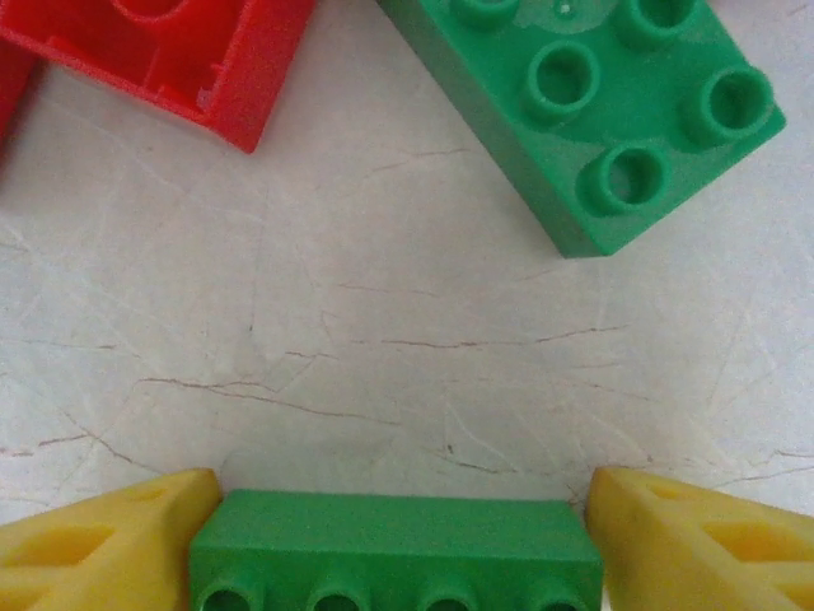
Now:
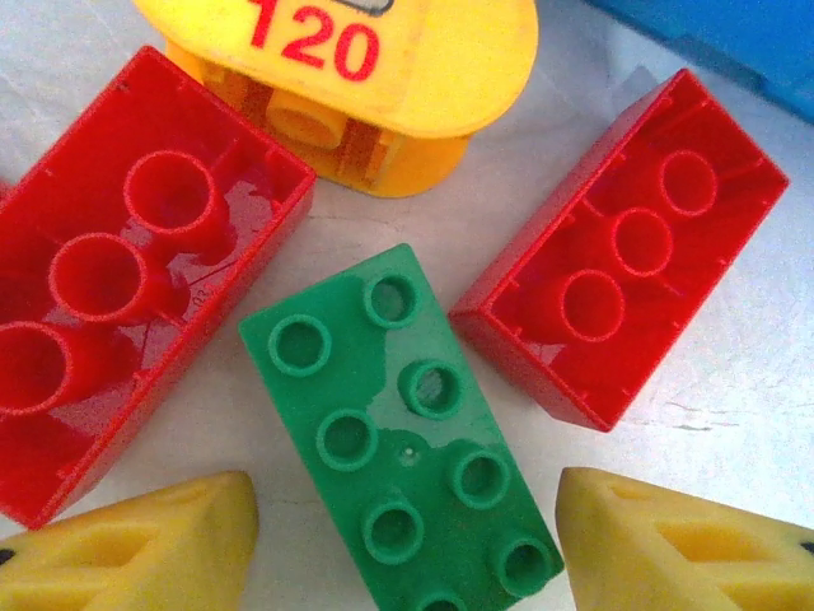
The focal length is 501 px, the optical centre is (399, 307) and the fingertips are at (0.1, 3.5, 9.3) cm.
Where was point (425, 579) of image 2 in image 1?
[608, 138]
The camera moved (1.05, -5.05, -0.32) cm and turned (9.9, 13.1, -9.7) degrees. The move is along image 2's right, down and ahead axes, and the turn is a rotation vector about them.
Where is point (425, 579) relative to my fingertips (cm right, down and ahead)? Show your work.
Same point in image 1: (608, 138)
Lens distortion: small
Without the rotation = (608, 138) rotated by (-9.9, -13.1, 9.7) degrees = (494, 262)
Shift in y = 262 − 579 = -317 px
Pixels from centre = 262 − 307 = -45 px
Depth = (focal length × move down − pixels from centre × move ahead) / shift = (501 × (-5.05) − (-45) × (-0.32)) / (-317) = (-2530.05 − 14.4) / (-317) = -2544.45 / (-317) = 8.0 cm
Right of the camera = (x − centre x) × depth / focal length = (425 − 399) × 8.0 / 501 = 0.4 cm
Down from the camera = (y − centre y) × depth / focal length = (579 − 307) × 8.0 / 501 = 4.3 cm
Offset = (right, down, depth) − fingertips = (0.4, 4.3, 8.0) − (0.1, 3.5, 9.3) = (0.3, 0.8, -1.3) cm
Would closing now pinch that exact spot? yes
